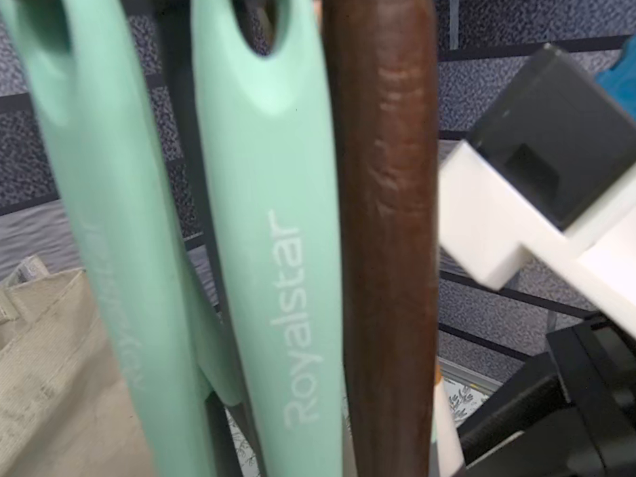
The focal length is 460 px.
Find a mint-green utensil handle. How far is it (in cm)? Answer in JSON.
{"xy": [72, 41], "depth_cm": 6.2}
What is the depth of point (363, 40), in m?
0.070
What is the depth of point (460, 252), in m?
0.110
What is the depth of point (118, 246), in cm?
7.2
